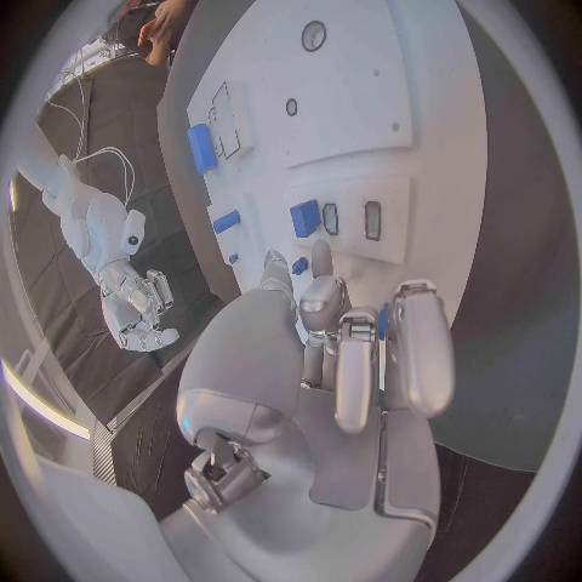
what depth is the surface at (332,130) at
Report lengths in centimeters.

9.4

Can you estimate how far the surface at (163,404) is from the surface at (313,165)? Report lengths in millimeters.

1229

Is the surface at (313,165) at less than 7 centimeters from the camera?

No.

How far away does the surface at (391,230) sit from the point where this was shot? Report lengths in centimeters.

10.2

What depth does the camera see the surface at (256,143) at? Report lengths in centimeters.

14.8

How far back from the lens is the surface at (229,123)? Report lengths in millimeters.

136

